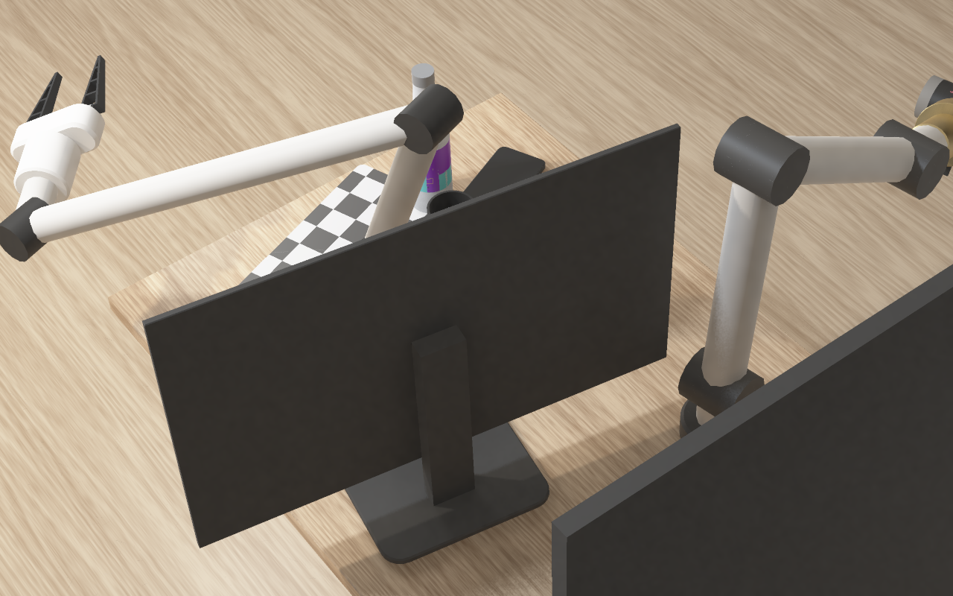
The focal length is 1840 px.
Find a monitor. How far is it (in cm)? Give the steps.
Position in the image: (421, 354)
Opposite edges: (180, 476), (669, 295)
Apparent size = √((669 − 180)² + (476 − 295)²) = 521 px
True size ≈ 61.0 cm
Distance = focal length × true size / apparent size = 1840 × 61.0 / 521 = 215.4 cm
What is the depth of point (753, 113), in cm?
368.7
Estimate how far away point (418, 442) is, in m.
2.141
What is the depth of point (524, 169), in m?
2.585
